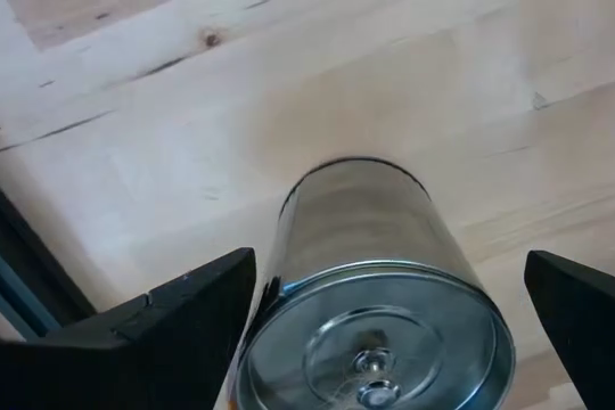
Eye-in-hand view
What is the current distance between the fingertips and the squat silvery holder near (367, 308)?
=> 0.022 meters
